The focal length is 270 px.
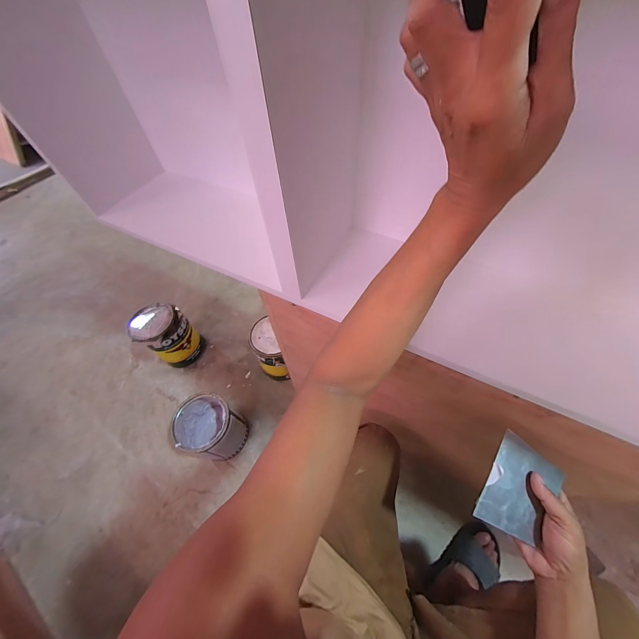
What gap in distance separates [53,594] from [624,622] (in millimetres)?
1209

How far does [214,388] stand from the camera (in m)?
1.047

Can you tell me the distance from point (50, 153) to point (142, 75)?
0.862 feet

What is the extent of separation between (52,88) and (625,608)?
3.995 feet

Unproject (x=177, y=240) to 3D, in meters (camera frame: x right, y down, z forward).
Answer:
(-0.411, -0.230, 0.793)

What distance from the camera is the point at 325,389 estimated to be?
286 millimetres

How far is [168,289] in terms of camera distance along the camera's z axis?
4.313 ft

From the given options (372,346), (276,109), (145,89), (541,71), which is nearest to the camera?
(541,71)

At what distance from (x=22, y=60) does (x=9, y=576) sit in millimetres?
1150

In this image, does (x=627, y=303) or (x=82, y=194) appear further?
(x=82, y=194)

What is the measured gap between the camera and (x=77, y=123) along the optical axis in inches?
22.24

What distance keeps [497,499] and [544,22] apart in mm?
459

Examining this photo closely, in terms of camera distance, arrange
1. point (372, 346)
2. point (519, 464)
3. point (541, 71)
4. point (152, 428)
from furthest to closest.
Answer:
1. point (152, 428)
2. point (519, 464)
3. point (372, 346)
4. point (541, 71)

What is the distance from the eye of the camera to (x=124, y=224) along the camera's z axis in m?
0.683

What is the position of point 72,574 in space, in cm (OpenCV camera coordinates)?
(-69.1, 71.4, 76.8)

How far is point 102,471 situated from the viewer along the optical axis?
2.944 feet

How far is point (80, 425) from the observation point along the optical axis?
3.343 ft

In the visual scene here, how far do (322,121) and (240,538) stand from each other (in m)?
0.452

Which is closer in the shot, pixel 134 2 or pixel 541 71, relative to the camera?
pixel 541 71

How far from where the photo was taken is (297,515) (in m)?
0.199

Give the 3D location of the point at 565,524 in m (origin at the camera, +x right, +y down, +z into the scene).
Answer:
(0.298, 0.248, 0.332)

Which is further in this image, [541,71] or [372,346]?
[372,346]

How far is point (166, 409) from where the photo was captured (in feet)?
3.330
